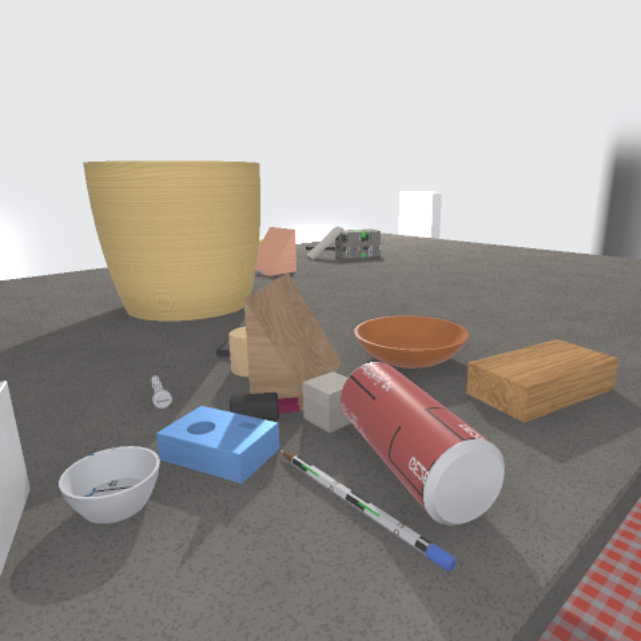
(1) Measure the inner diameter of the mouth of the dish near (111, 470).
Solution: Approximately 5 centimetres
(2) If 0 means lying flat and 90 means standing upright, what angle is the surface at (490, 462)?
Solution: Approximately 89°
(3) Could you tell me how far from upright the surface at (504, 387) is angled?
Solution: Approximately 0°
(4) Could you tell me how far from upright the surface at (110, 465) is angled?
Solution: Approximately 21°
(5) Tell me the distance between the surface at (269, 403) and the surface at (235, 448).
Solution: Approximately 7 centimetres
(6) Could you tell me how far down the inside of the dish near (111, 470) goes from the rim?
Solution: Approximately 2 centimetres
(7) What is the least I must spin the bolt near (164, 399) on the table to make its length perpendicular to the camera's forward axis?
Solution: Approximately 65°
